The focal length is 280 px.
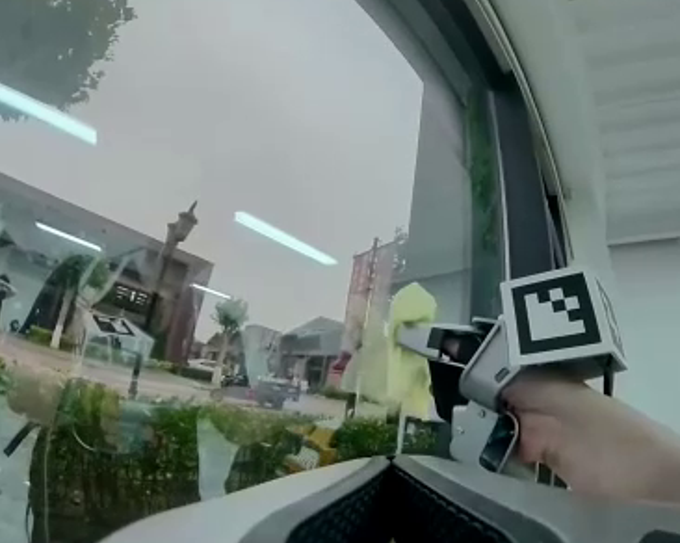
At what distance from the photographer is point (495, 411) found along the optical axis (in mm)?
155

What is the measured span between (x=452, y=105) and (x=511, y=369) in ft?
4.132

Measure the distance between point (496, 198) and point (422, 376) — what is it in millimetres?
779

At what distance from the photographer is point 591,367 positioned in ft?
0.425

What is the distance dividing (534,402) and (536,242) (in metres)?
0.700

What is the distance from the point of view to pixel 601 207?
133.1 centimetres

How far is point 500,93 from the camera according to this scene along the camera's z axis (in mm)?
1015

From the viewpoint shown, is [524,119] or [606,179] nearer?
[524,119]

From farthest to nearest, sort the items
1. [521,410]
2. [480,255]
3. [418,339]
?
[480,255], [418,339], [521,410]

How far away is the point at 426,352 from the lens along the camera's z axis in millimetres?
226

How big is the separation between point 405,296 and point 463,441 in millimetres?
141

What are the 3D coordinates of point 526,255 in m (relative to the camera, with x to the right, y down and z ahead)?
(0.509, -0.060, 0.676)

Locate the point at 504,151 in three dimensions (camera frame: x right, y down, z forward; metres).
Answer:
(0.563, -0.449, 0.879)

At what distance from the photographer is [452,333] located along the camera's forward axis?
0.695 feet

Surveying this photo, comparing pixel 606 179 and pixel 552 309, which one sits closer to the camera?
pixel 552 309

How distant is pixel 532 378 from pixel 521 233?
718 millimetres

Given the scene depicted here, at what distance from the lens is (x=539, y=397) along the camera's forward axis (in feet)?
0.457

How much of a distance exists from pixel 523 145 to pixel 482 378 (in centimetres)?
102.2

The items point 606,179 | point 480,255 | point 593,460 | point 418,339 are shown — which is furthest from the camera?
point 606,179

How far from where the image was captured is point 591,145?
114.6cm

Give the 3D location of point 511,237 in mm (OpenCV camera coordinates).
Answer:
(492, -116, 729)

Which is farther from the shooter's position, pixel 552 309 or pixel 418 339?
pixel 418 339

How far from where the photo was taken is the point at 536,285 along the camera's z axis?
0.159 meters
